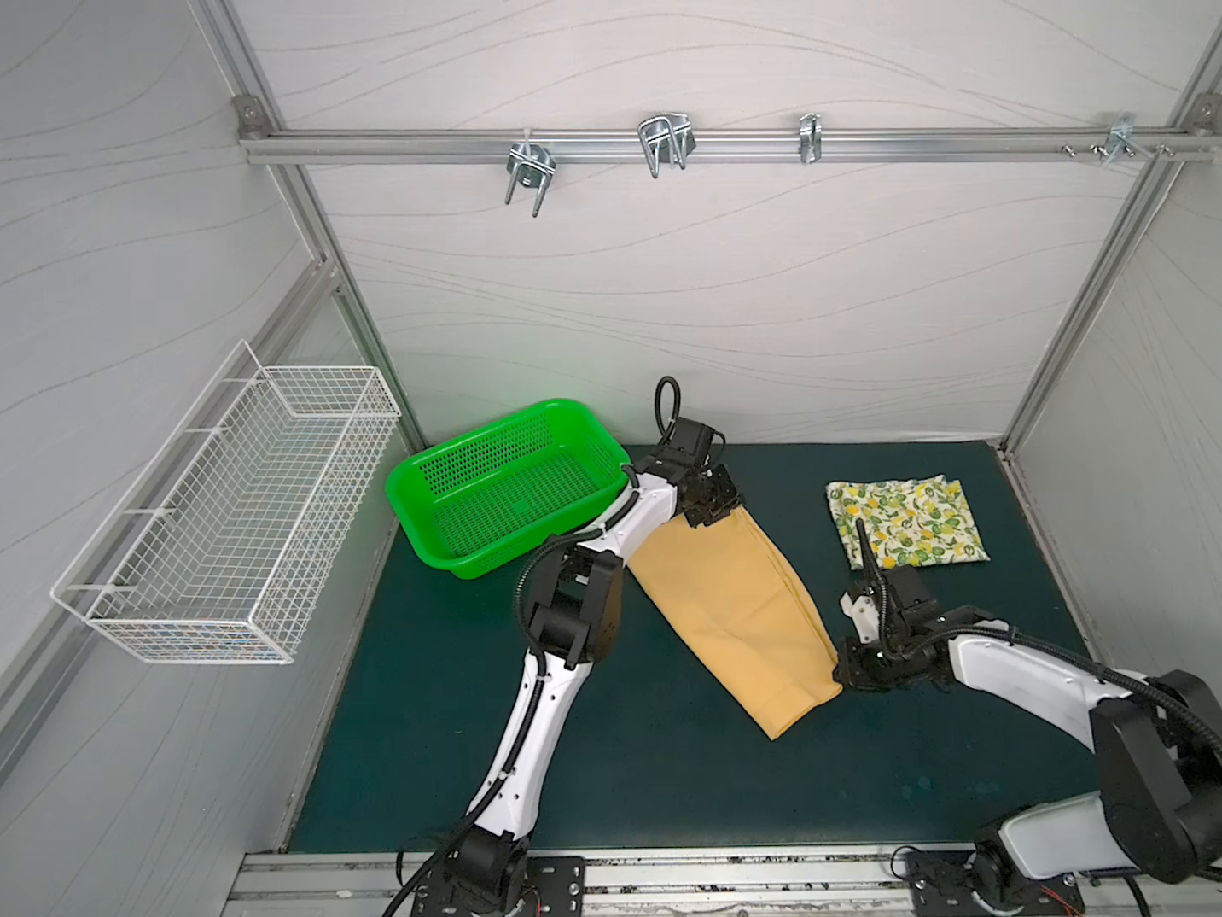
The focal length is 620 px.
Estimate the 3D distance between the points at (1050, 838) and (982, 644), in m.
0.19
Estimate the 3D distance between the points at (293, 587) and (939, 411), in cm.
109.3
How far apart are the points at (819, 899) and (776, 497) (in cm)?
64.0
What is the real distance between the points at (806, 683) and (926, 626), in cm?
26.8
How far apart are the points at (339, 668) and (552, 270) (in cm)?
71.5
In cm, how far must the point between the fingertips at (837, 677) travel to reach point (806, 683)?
4.9
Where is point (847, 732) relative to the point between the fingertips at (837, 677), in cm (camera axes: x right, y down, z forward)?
0.9, 7.1, -2.5
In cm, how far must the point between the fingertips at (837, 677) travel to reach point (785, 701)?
8.8
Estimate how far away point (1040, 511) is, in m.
1.21
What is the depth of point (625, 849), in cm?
80.0
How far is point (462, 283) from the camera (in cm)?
99.8
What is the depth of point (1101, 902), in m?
0.77
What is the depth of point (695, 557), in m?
1.04
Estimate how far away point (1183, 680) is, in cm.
47.8
